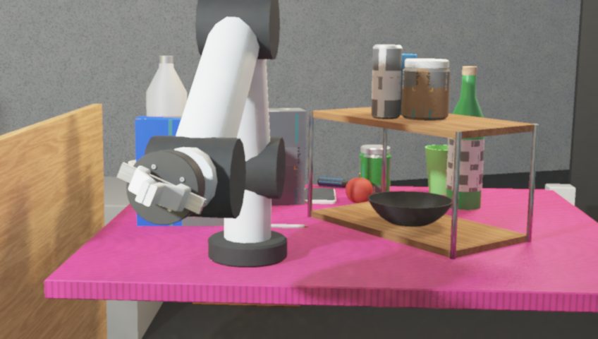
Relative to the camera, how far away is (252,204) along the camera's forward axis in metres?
1.39

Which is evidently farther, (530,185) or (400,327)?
(400,327)

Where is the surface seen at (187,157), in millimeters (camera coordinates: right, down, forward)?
(-122, -13, 951)

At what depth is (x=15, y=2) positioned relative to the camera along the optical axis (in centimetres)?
468.0

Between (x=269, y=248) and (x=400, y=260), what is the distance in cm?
22.4

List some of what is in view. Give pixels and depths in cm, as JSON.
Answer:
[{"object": "bottle", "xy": [468, 149], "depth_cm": 182.0}, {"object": "can", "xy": [386, 81], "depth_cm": 157.3}]

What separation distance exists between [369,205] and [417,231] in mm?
231

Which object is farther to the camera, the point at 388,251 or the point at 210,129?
the point at 388,251

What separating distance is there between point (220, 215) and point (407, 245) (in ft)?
1.84

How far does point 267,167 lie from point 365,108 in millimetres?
478

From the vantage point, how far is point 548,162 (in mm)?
6259

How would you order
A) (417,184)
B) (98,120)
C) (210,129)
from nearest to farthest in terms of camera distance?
(210,129), (98,120), (417,184)

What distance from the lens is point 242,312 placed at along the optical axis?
3104mm

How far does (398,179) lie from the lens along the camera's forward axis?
579.3 centimetres

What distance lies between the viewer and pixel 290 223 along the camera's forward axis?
1.70m

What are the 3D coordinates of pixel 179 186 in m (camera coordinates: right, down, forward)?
(-0.126, 0.018, 0.916)

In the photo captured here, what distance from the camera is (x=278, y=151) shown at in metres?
1.39

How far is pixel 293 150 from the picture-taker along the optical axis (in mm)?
1845
